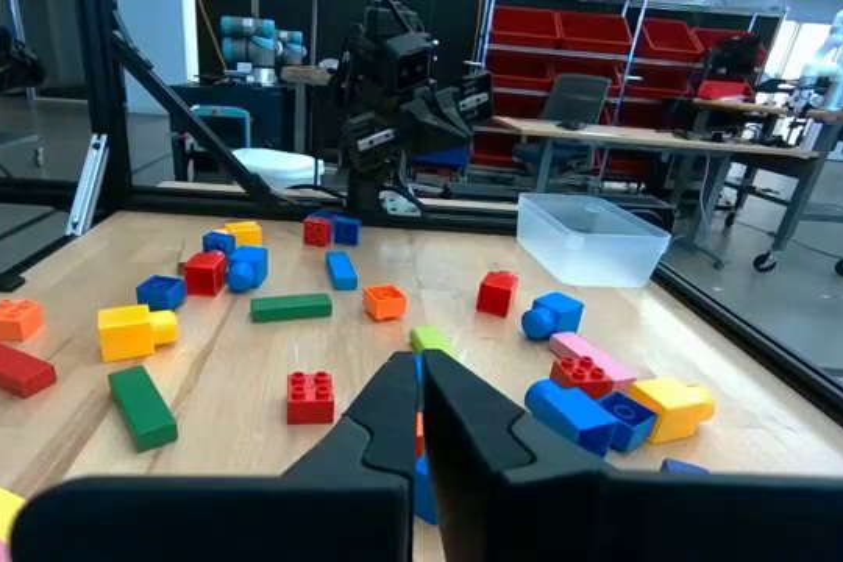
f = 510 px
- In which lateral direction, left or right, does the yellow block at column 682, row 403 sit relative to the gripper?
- right
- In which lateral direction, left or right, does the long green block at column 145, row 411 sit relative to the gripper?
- left
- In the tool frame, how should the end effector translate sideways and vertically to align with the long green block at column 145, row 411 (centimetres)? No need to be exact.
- 15 centimetres to the left / 13 centimetres down
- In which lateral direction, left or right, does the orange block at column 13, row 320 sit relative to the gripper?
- left
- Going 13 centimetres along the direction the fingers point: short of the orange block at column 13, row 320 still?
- yes
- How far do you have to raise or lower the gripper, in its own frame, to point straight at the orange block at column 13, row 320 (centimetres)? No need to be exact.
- 11 centimetres down
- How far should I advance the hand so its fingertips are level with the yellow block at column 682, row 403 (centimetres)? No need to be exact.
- about 20 centimetres
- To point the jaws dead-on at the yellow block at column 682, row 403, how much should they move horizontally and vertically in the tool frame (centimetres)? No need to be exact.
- 21 centimetres to the right / 14 centimetres down
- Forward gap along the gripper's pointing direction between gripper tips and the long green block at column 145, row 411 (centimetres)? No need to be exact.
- about 17 centimetres
